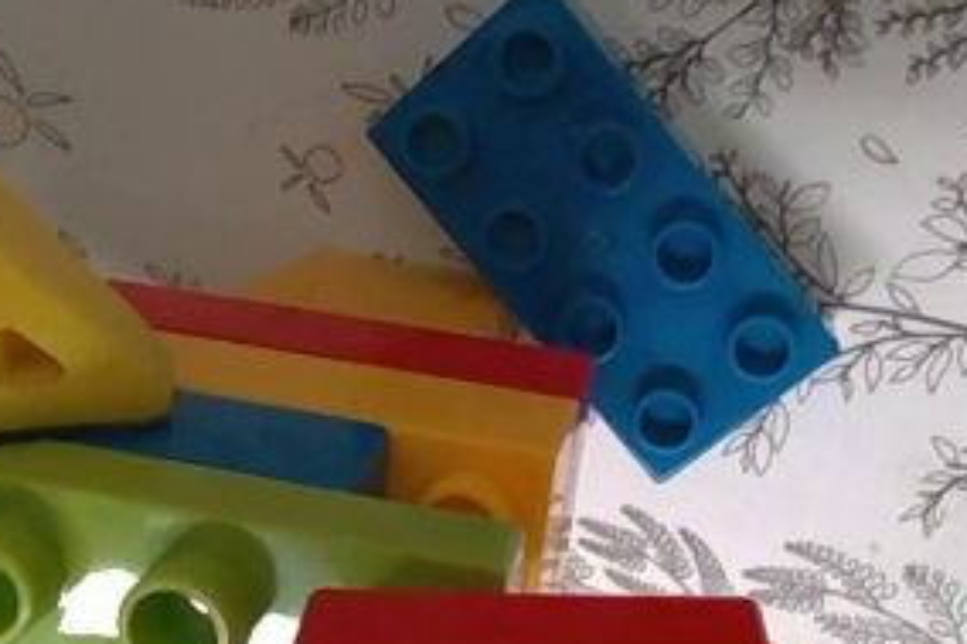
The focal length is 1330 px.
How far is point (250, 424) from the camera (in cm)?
12.2
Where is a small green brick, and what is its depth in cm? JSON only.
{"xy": [42, 628], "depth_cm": 10.8}
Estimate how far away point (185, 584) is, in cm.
9.9
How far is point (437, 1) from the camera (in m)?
0.19
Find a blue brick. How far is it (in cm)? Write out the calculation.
Pixel: (529, 141)
Endpoints: (455, 52), (750, 413)
Size in pixels = sqrt((750 - 455)^2 + (413 - 52)^2) = 466 px
Real size: about 6.2 cm
Depth = focal length * real size / size in pixels = 1330 * 6.2 / 466 = 17.7 cm
